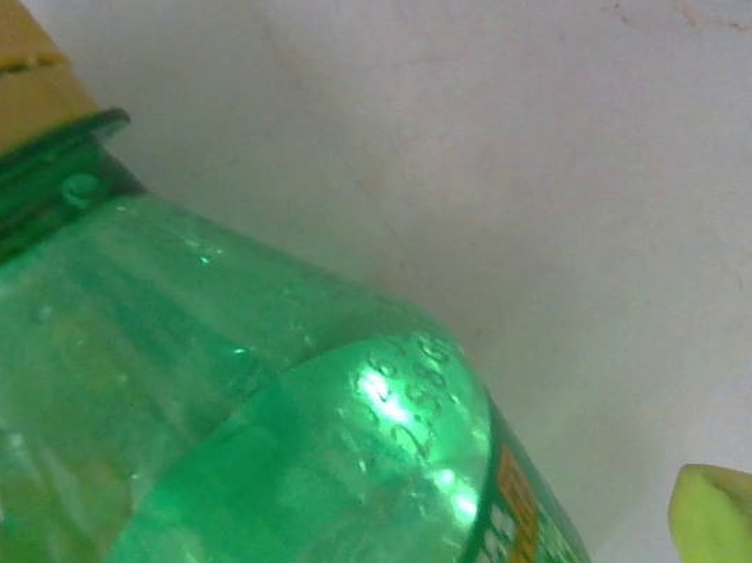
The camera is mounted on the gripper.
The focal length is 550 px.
Relative to my fingers, the tan cap located at x=7, y=111 is on my left.
